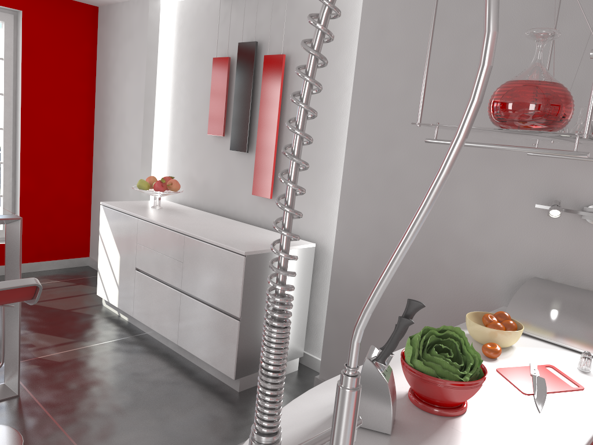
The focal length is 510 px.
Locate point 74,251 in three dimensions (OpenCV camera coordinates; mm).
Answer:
(-2287, 295, 5289)

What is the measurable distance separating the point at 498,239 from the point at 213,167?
2486 mm

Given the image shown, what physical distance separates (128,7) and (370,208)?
3182 millimetres

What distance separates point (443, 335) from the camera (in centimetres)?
144

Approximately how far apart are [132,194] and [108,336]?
1493 millimetres

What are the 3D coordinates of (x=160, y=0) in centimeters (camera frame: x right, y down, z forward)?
(-118, -192, 444)

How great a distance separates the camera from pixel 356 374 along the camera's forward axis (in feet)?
1.79

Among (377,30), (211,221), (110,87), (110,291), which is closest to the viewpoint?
(377,30)

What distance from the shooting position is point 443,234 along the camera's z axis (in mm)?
2589

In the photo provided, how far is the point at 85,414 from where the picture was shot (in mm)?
2719

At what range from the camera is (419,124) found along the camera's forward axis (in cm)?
142

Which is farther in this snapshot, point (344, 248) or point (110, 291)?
point (110, 291)

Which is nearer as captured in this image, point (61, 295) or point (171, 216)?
point (171, 216)

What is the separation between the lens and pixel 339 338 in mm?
3098

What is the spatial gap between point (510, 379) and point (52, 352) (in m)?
2.91

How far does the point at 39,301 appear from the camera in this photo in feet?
14.0

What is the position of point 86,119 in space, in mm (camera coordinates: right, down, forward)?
(-2094, -1031, 5122)

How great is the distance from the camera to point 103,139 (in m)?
5.07

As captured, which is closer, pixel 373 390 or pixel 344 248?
pixel 373 390

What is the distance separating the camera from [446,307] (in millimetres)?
2597

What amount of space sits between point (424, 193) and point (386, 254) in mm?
408

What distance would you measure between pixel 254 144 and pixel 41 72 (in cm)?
237

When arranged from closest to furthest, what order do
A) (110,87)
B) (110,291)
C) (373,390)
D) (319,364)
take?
(373,390) → (319,364) → (110,291) → (110,87)
